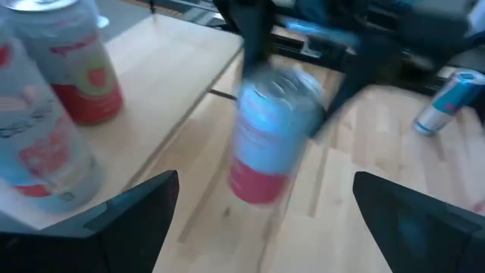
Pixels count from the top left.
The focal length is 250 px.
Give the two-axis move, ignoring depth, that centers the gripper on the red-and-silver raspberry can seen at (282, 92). 0.016 m to the right and 0.027 m up.
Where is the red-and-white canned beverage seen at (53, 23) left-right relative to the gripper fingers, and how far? It's 0.163 m to the left.
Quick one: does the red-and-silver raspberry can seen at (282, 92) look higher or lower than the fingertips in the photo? The red-and-silver raspberry can seen at (282, 92) is higher in the photo.
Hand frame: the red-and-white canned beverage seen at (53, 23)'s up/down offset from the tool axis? A correction of 0.076 m up.
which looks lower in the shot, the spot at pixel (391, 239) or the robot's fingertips In the shot, the spot at pixel (391, 239) appears lower than the robot's fingertips.
